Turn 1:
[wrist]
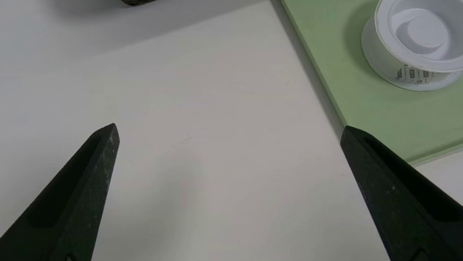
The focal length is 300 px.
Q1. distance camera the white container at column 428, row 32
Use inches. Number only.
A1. 12.3

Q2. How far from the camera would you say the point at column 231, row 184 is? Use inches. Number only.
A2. 11.2

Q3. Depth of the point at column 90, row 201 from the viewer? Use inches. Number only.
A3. 3.5

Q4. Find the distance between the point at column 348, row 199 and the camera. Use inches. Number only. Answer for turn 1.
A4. 11.0

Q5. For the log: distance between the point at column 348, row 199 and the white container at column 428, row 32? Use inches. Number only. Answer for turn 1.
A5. 7.2

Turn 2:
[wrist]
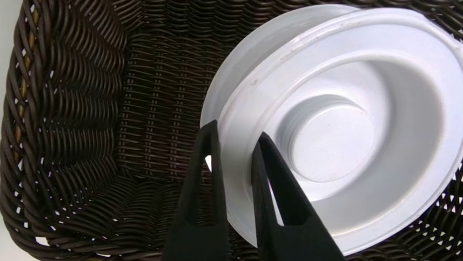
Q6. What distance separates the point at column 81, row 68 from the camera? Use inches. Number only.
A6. 7.2

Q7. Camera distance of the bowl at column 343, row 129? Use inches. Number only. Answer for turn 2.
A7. 6.5

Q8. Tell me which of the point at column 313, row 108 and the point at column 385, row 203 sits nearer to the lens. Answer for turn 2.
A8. point at column 313, row 108

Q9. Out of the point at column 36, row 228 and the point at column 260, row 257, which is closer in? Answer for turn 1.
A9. point at column 36, row 228

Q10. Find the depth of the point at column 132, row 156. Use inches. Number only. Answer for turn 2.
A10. 9.3

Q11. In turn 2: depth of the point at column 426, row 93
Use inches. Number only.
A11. 6.6

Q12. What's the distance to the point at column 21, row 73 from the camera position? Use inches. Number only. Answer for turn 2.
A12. 5.5

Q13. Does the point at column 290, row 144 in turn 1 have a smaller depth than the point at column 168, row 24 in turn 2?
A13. no

